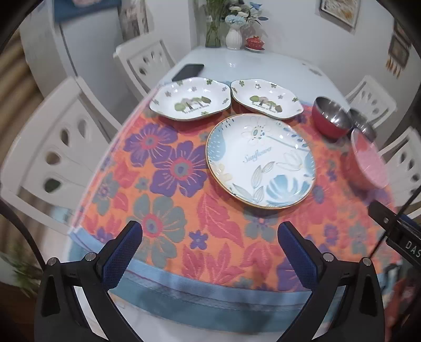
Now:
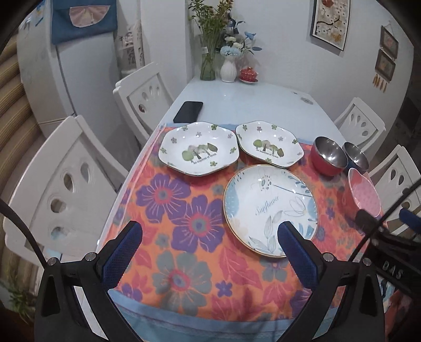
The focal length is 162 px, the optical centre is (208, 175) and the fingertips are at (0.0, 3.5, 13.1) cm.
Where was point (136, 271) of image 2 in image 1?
[111, 215]
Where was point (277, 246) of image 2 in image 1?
[266, 198]
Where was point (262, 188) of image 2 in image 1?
[254, 137]
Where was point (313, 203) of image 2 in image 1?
[310, 158]
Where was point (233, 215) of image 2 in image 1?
[218, 159]
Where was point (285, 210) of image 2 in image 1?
[277, 162]
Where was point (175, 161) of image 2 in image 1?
[166, 111]
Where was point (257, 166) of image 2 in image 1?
[249, 115]
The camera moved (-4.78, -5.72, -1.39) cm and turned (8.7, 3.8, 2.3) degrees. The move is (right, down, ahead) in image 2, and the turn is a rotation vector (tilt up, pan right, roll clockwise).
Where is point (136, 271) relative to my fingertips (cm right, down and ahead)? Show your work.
Same point in image 1: (111, 215)
Lens distortion: noticeable, but triangulation still works here
Corrected for the turn = (111, 215) rotated by (-8.7, -3.8, -2.3) degrees = (92, 249)
Disparity in x = 92 − 136 = -44 px
Pixels from centre = 92 − 208 = -116 px
Depth = (focal length × move right − pixels from centre × move ahead) / disparity = (162 × (-4.78) − (-116) × (-1.39)) / (-44) = (-774.36 − 161.24) / (-44) = -935.6 / (-44) = 21.3 cm
Right of the camera ≈ -12.0 cm
Down from the camera ≈ 15.9 cm
Offset = (right, down, depth) − fingertips = (-12.0, 15.9, 21.3) − (0.0, 3.5, 13.1) = (-12.0, 12.4, 8.2) cm
Between the fingers? no
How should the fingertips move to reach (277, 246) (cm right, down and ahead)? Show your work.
Same point in image 1: (266, 198)
Lens distortion: too large to triangulate
Depth by eye ≈ 24.7 cm
Right of the camera ≈ 12.2 cm
Down from the camera ≈ 12.5 cm
Offset = (right, down, depth) − fingertips = (12.2, 12.5, 24.7) − (0.0, 3.5, 13.1) = (12.2, 9.0, 11.6) cm
Between the fingers? no
